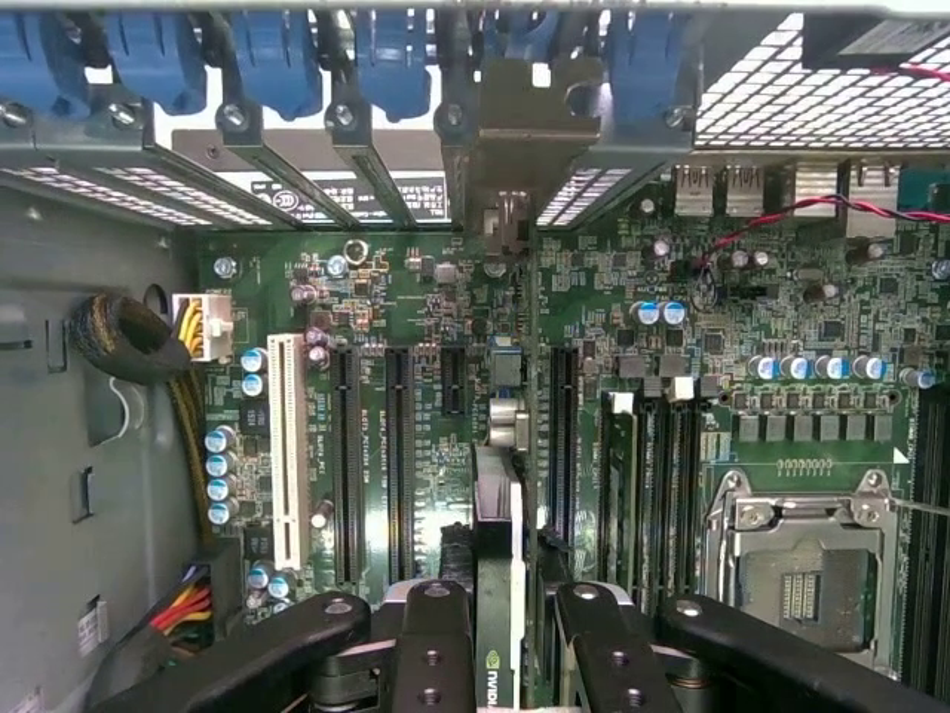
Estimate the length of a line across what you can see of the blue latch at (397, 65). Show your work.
Real size ~ 1.1 cm
Edges: (358, 68), (424, 63)
Size in the image = sqrt((424 - 358)**2 + (68 - 63)**2) = 66 px
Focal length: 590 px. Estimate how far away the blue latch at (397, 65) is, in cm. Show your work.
Distance = focal length * real size / size in the image = 590 * 1.1 / 66 = 9.8 cm
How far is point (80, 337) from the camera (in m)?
0.155
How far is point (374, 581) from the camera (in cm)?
22.6
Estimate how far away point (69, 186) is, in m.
0.138
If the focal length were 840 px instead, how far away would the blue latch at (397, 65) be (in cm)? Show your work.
Distance = focal length * real size / size in the image = 840 * 1.1 / 66 = 14.0 cm
